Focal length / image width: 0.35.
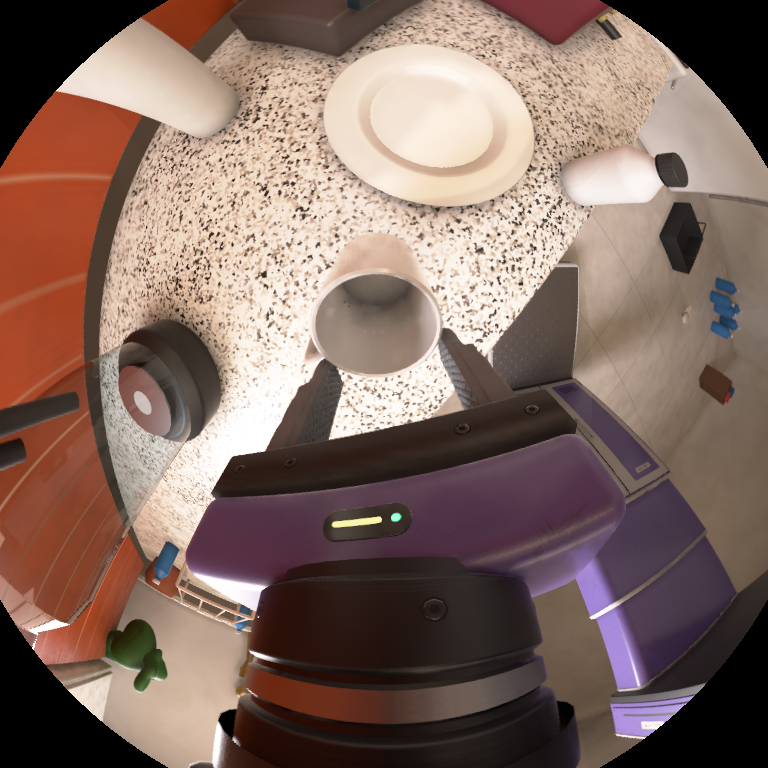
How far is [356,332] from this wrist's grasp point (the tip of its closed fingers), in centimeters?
4.0

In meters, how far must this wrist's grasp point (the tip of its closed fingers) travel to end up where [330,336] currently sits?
0.043

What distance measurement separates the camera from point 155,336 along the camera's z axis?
26.2 cm

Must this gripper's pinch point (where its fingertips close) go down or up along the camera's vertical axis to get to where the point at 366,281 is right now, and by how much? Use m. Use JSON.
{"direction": "up", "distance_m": 0.073}

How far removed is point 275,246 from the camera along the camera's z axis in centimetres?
27.9

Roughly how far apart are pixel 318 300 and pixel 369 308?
10.4 cm

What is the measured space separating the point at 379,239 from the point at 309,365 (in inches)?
4.20

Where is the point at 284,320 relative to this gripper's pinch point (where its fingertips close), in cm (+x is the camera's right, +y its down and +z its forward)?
(-13.3, -6.5, 14.0)

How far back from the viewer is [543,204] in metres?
0.249

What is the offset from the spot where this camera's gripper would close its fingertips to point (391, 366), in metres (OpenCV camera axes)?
(0.003, 0.006, 0.000)

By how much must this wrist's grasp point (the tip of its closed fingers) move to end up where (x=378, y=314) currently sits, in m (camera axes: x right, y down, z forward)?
(-0.007, -0.044, 0.047)

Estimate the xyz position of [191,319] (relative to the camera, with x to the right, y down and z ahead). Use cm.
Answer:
(-28.8, -9.6, 31.6)

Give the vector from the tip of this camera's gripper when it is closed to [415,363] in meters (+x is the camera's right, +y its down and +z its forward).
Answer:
(0.018, 0.004, -0.010)

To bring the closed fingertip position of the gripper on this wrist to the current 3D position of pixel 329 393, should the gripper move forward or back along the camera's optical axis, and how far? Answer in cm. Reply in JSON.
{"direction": "back", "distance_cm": 2.8}

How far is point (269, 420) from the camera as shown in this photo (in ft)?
1.309

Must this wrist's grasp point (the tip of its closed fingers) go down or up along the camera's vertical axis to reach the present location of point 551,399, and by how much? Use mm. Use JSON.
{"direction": "down", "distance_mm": 22}

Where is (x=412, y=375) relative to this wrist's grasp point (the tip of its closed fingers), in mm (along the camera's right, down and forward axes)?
(37, 6, 180)

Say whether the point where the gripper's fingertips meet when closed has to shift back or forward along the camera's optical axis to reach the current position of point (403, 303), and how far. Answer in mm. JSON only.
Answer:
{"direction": "forward", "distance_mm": 42}

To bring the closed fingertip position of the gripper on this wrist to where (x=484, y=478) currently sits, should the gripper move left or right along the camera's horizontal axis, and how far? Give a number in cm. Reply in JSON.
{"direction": "right", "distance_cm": 1.9}

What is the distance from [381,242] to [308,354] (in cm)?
10.0
